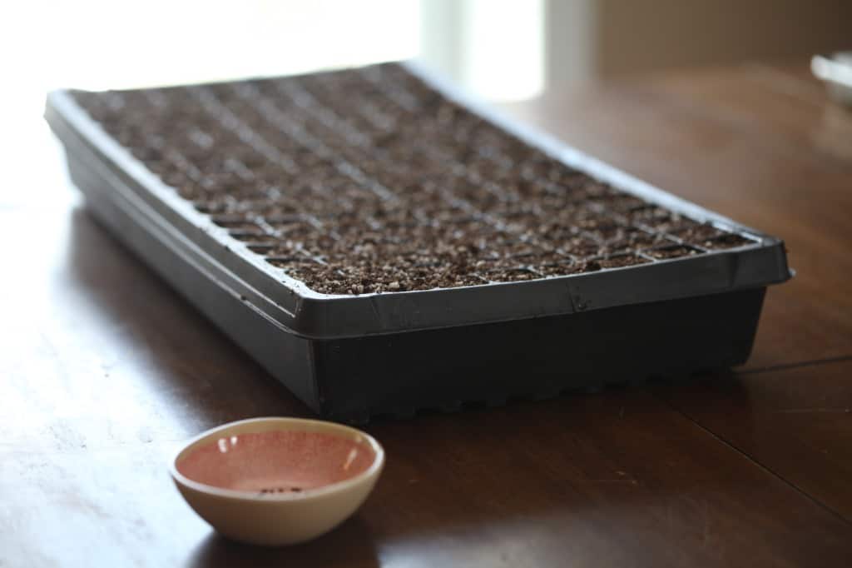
The length of the bowl rim near (288,495) is about 10cm.
Looking at the bowl rim near (288,495) and the black plastic seed tray near (409,238), the camera sits closer to the bowl rim.
In the real world, the longest dimension of the ceramic bowl near (278,477) is about 10cm.
